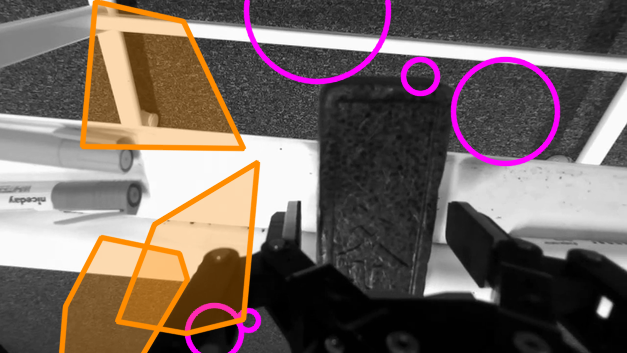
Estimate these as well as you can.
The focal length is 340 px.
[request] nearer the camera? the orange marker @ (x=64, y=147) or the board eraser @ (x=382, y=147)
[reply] The board eraser
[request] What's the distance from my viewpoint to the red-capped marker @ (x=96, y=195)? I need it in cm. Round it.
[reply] 18 centimetres
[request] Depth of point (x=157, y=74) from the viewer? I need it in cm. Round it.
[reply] 95 centimetres
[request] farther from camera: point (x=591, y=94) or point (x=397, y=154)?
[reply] Point (x=591, y=94)
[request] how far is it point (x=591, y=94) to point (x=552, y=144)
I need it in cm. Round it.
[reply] 16 centimetres
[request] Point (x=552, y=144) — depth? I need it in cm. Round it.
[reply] 101 centimetres
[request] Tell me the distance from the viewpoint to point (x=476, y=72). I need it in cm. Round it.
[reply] 91 centimetres
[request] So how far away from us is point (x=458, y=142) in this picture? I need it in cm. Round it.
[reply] 102 centimetres
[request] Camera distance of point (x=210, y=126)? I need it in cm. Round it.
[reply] 103 centimetres
